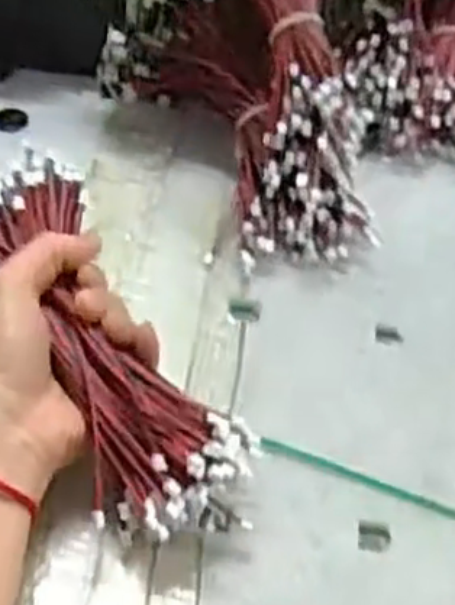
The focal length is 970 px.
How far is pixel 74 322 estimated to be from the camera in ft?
1.52

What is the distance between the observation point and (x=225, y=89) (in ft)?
2.10

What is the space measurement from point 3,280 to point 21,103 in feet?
0.90

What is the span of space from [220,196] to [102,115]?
0.11m

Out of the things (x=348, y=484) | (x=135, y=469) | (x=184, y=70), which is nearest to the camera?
(x=135, y=469)

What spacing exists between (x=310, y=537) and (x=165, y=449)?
0.313 feet

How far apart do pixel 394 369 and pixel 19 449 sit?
0.24m

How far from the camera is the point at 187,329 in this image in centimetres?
56.0

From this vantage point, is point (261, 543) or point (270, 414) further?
point (270, 414)

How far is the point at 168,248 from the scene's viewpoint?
0.60 metres

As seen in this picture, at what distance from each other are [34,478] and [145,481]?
0.165 ft

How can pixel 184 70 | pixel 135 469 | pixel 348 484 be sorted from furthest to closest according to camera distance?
pixel 184 70
pixel 348 484
pixel 135 469

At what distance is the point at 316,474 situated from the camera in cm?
50.8

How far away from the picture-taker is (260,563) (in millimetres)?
463

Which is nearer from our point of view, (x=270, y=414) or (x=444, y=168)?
(x=270, y=414)

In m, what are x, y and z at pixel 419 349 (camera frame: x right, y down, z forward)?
(0.115, 0.028, 0.579)

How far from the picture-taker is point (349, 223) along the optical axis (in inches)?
23.94

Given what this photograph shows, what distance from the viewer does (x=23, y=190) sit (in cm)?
49.4

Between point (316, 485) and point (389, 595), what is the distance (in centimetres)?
7.0

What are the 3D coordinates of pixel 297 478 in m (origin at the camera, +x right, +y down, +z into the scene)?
(0.037, 0.093, 0.504)

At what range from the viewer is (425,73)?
68.0 centimetres

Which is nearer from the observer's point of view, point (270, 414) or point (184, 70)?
point (270, 414)

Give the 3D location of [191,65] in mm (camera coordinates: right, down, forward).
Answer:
(-23, -152, 639)
